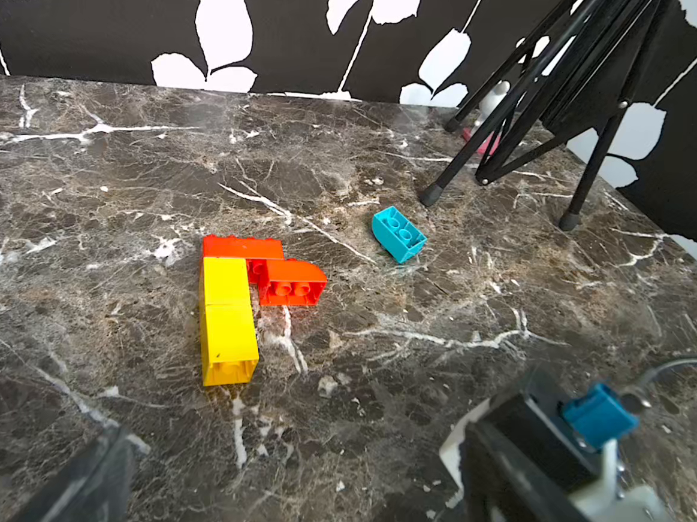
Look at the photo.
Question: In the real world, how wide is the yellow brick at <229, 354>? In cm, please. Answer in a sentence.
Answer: I'd estimate 3.4cm.

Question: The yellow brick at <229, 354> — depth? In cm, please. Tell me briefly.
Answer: About 25.2cm.

